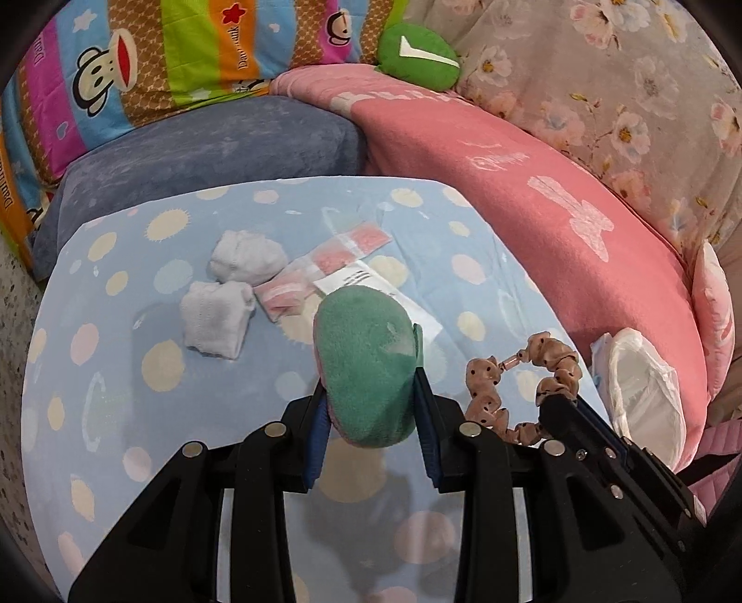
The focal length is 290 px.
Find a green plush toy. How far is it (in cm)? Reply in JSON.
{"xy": [366, 361], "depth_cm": 10.2}
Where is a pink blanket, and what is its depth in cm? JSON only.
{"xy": [533, 195], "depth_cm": 42.2}
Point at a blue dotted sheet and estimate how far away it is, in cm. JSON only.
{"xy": [138, 371], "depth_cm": 18.0}
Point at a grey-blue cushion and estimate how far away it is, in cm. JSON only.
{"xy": [208, 153], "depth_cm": 41.6}
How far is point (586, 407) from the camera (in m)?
0.11
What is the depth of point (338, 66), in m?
0.74
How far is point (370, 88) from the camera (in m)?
0.66
